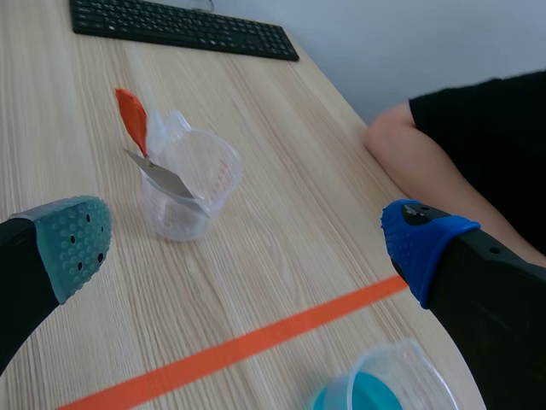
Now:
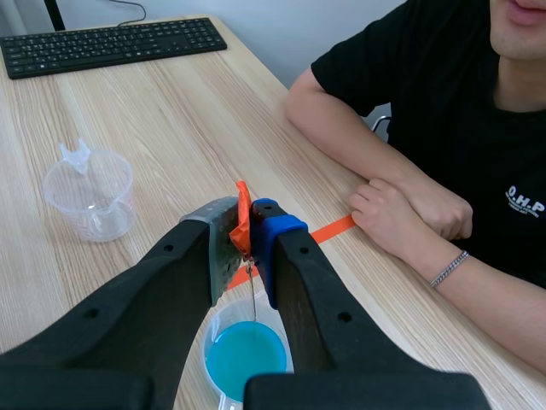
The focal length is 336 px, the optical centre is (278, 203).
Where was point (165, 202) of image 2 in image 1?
[244, 207]
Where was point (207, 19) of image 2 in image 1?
[281, 28]
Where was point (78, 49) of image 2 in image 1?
[151, 20]
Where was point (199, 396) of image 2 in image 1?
out of view
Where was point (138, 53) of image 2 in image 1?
[212, 42]
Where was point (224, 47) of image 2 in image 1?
[296, 59]
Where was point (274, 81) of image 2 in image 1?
[345, 105]
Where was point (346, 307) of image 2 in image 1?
on the gripper
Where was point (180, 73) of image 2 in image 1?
[253, 73]
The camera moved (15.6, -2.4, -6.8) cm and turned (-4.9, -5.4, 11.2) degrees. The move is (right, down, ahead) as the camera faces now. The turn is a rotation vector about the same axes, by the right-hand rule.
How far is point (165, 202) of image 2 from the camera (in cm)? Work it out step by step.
In image 1: (244, 207)
Lens distortion: small
Without the rotation = (244, 207) rotated by (4.9, 5.4, -11.2) degrees = (274, 182)
Shift in x = 274 - 165 = 109 px
Pixels from centre = 274 - 278 = -4 px
Depth = (focal length × move right - pixels from centre × move ahead) / shift = (336 × 15.6 - (-4) × (-6.8)) / 109 = (5241.6 - 27.2) / 109 = 5214.4 / 109 = 47.8 cm
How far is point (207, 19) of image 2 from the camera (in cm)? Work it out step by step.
In image 1: (281, 28)
Lens distortion: small
Without the rotation = (281, 28) rotated by (4.9, 5.4, -11.2) degrees = (275, -10)
Shift in x = 275 - 207 = 68 px
Pixels from centre = 275 - 278 = -3 px
Depth = (focal length × move right - pixels from centre × move ahead) / shift = (336 × 15.6 - (-3) × (-6.8)) / 68 = (5241.6 - 20.4) / 68 = 5221.2 / 68 = 76.8 cm
